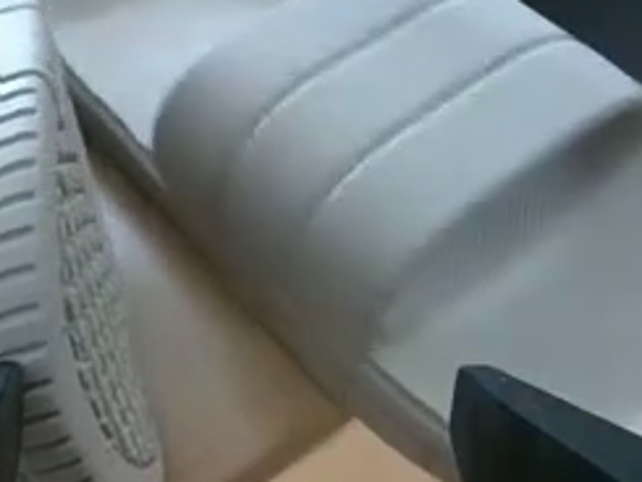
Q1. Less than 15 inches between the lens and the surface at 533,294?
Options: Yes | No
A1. Yes

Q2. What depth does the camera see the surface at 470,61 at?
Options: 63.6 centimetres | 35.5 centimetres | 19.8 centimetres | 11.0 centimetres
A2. 19.8 centimetres

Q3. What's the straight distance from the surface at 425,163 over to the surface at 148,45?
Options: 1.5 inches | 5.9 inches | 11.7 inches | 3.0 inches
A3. 5.9 inches

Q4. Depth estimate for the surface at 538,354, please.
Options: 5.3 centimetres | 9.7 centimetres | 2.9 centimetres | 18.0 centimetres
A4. 18.0 centimetres

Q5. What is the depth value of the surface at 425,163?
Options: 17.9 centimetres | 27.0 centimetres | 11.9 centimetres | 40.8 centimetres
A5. 17.9 centimetres

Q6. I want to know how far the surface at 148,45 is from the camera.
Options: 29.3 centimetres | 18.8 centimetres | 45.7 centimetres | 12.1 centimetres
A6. 29.3 centimetres

